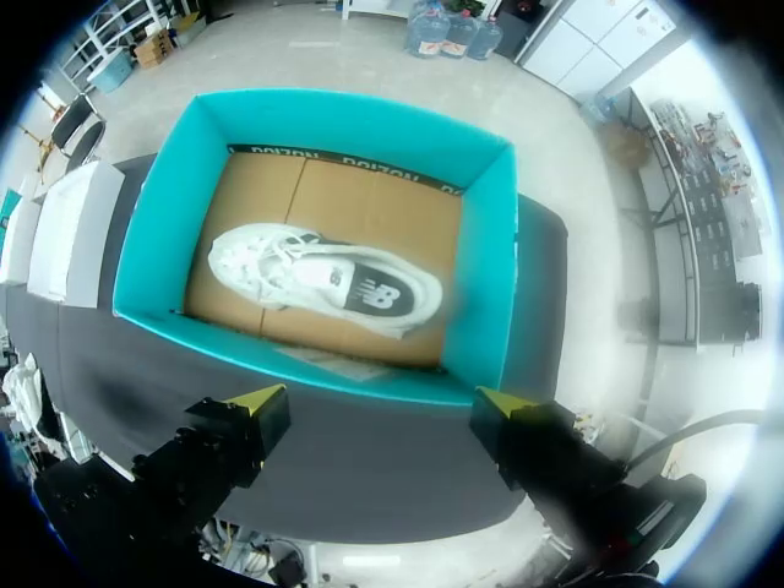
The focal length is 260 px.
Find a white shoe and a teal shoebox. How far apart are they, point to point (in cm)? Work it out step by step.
White shoe: at (278, 266), depth ≈ 25.6 cm
Teal shoebox: at (396, 135), depth ≈ 27.2 cm
Gap across the image ≈ 20.7 cm
Depth gap = 27.2 − 25.6 = 1.6 cm
Distance = √(gap across the image² + depth gap²) = √(20.7² + 1.6²) = 20.8 cm
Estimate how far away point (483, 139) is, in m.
0.241
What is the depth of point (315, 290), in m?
0.253
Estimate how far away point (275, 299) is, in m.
0.264
